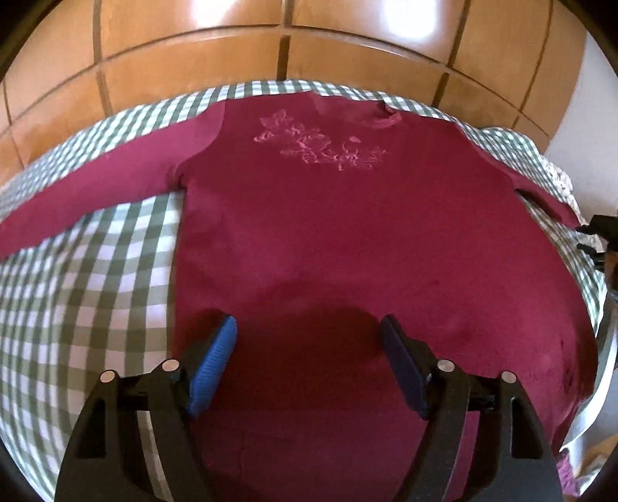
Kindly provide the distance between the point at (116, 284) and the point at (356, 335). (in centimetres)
about 16.1 cm
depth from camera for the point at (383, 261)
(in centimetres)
about 14.6 cm
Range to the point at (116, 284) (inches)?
about 4.8 in
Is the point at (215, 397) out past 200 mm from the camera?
no
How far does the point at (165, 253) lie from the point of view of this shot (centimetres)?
about 14.3 cm
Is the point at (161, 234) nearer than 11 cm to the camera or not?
no
